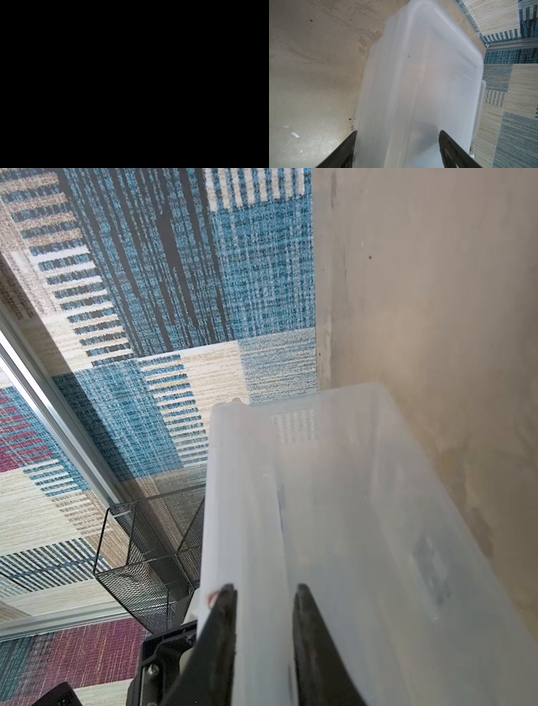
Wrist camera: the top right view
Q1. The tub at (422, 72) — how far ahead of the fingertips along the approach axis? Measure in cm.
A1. 1.8 cm.

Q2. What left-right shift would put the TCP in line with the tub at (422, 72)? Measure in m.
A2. Right 0.021 m.

